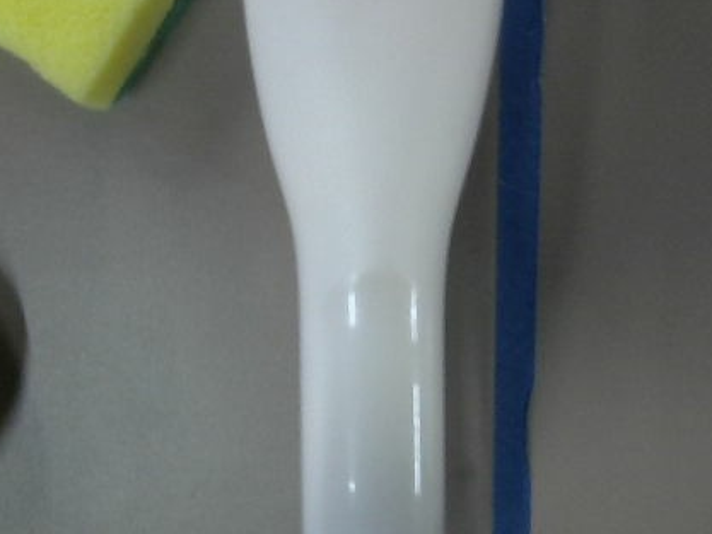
**Question:** The spot at pixel (622, 130) and the spot at pixel (330, 290): which one is nearer to the camera?
(A) the spot at pixel (330, 290)
(B) the spot at pixel (622, 130)
**Answer:** A

**Question:** I want to know how far the spot at pixel (227, 280) is from the camera.
(A) 105 mm
(B) 655 mm
(C) 193 mm
(D) 355 mm
**Answer:** C

**Question:** Please report the distance between the lens and the spot at pixel (9, 464).
(A) 415 mm
(B) 199 mm
(C) 96 mm
**Answer:** B

**Question:** Can you tell me which is farther away, the spot at pixel (359, 328) or the spot at pixel (98, 444)?
(A) the spot at pixel (98, 444)
(B) the spot at pixel (359, 328)
**Answer:** A

**Question:** What distance separates the spot at pixel (535, 359) from the camera?
(A) 200 mm
(B) 749 mm
(C) 387 mm
(D) 1451 mm
**Answer:** A

**Question:** Calculate the distance from the spot at pixel (9, 464) to the spot at pixel (227, 280).
(A) 77 mm
(B) 49 mm
(C) 31 mm
(D) 122 mm
**Answer:** A

